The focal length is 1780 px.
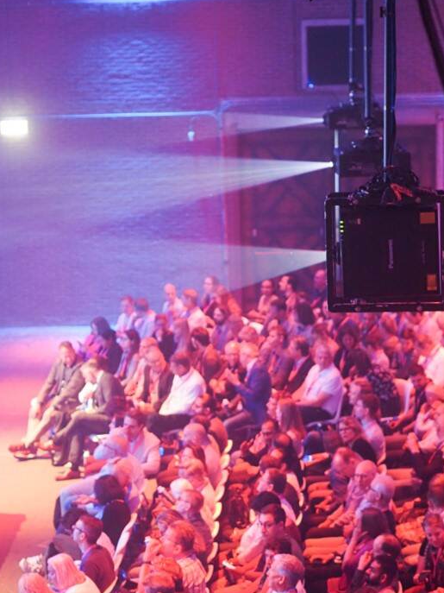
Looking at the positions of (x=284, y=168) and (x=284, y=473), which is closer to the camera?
(x=284, y=473)

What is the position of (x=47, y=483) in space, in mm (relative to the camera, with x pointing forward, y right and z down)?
(11627, -1139, 1224)

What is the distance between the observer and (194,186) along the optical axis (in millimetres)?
20388

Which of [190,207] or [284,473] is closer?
[284,473]

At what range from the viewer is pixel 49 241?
19.7m

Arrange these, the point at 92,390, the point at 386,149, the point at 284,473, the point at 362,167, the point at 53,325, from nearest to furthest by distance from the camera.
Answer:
the point at 386,149 → the point at 362,167 → the point at 284,473 → the point at 92,390 → the point at 53,325

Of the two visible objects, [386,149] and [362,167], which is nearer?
[386,149]

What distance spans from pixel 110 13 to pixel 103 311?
130 inches

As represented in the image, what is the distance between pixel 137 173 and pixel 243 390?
8287 mm

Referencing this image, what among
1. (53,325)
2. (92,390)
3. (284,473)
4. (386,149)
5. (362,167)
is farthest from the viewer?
(53,325)

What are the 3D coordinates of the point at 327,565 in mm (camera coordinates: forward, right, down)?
(9325, 552, 1412)

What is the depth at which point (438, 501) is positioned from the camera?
913 centimetres

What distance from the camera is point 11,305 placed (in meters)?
18.1

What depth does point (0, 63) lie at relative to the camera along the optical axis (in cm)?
1835

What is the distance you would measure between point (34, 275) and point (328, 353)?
7593mm

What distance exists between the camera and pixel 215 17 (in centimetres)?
2006

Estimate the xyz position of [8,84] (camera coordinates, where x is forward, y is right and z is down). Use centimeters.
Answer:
(1930, -232, -230)

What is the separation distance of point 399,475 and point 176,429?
1911mm

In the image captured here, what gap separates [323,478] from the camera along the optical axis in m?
11.0

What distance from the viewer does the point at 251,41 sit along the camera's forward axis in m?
20.2

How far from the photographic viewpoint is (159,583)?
787cm

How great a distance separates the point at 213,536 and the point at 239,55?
1159 cm

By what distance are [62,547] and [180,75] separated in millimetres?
11842
